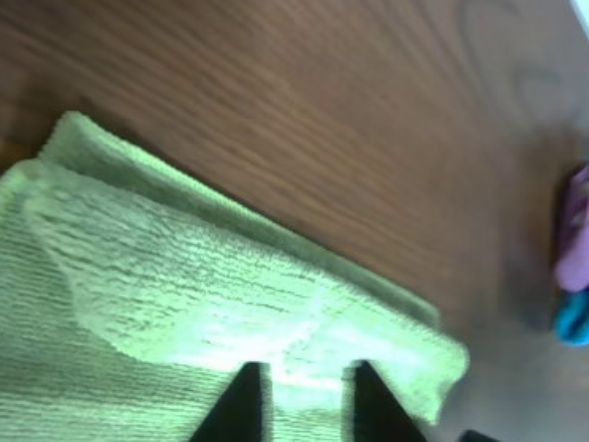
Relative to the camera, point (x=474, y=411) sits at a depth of 462 mm.
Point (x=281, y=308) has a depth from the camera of 233 mm.
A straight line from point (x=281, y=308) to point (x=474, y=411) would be 312 mm long.
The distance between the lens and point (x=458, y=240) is 381 mm.
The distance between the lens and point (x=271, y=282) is 225 mm.
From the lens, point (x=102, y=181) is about 184 mm away.
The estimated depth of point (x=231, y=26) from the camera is 208 mm.
